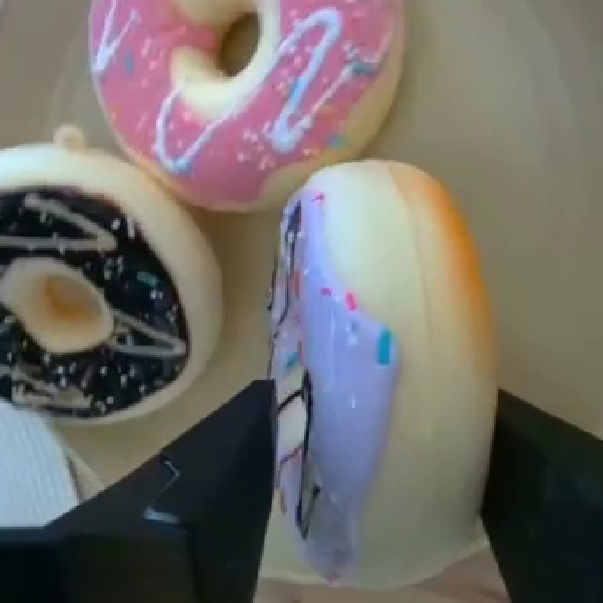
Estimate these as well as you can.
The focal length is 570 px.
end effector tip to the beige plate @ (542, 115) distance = 7.4 centimetres
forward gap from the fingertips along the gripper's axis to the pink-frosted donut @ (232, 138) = 3.3 centimetres
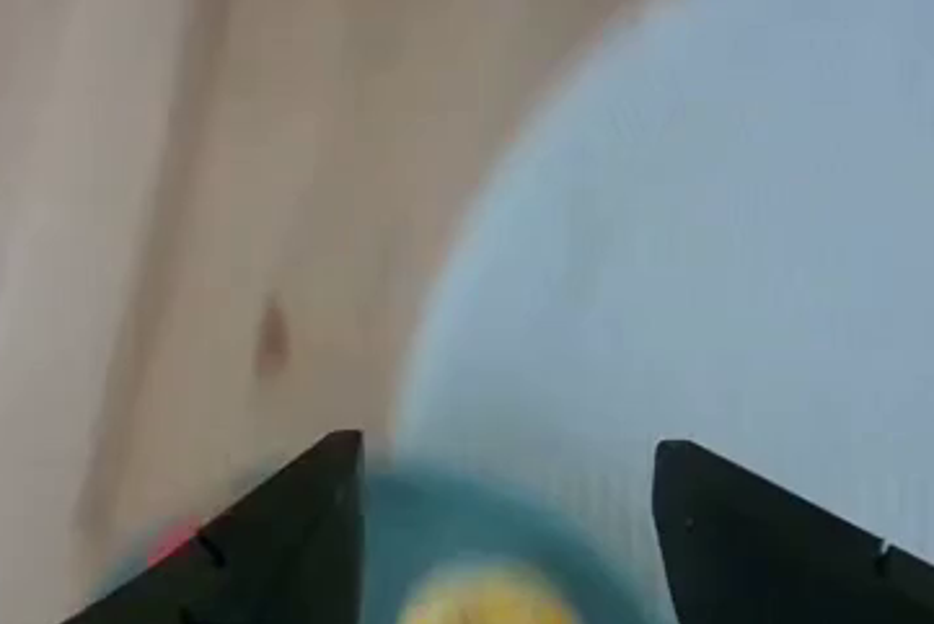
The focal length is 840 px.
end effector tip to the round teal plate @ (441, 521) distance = 12.2 centimetres
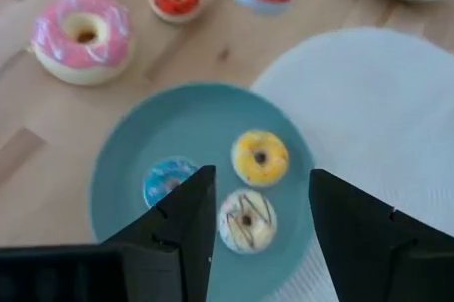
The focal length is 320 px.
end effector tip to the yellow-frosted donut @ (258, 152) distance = 17.5 centimetres
